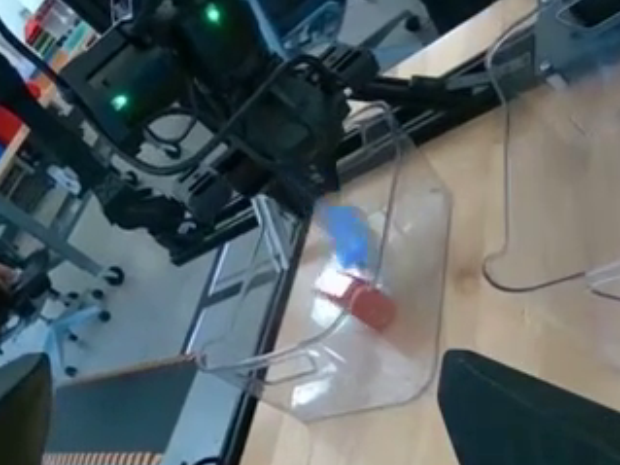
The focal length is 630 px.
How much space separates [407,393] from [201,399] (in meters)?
1.881

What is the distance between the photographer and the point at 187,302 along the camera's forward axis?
2.882 meters

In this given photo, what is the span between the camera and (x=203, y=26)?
1.362 feet

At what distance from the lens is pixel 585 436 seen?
78 mm

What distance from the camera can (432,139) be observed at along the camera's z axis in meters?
0.697

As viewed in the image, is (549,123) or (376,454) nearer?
(376,454)

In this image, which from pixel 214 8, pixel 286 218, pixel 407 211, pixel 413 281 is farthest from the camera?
pixel 286 218

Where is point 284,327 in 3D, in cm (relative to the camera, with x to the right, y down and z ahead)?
(-2.9, 10.1, 66.8)

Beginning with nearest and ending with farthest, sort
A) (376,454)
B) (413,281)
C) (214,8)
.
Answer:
(214,8) < (376,454) < (413,281)

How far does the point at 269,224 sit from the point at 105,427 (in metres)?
2.280

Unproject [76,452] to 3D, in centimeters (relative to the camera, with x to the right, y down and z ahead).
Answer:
(-107.5, 101.9, 272.9)

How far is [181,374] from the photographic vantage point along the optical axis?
8.134ft

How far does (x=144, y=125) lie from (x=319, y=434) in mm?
291

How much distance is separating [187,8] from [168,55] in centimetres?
3.2

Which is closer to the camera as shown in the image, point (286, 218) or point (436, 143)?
point (436, 143)

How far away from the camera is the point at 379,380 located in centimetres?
52.2

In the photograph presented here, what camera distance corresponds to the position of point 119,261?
379.3 cm

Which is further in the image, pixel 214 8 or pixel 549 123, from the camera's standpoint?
pixel 549 123

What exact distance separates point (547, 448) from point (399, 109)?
619 mm

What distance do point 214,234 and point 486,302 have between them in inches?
18.68

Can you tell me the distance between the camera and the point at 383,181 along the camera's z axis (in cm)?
70.3

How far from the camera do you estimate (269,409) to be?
1.962 feet

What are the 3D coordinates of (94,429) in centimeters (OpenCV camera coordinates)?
(-99.0, 90.6, 273.8)
